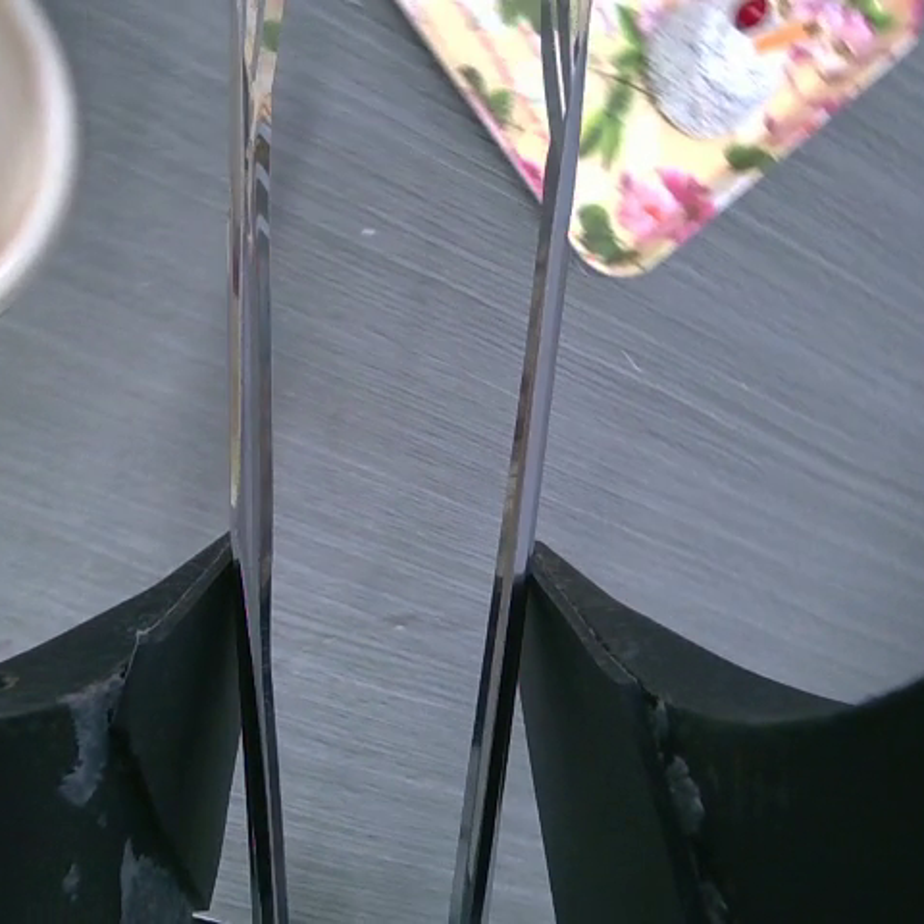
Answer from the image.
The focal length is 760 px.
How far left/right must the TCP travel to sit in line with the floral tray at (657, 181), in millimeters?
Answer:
right 116 mm
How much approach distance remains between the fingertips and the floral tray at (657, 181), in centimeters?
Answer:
22.5 cm
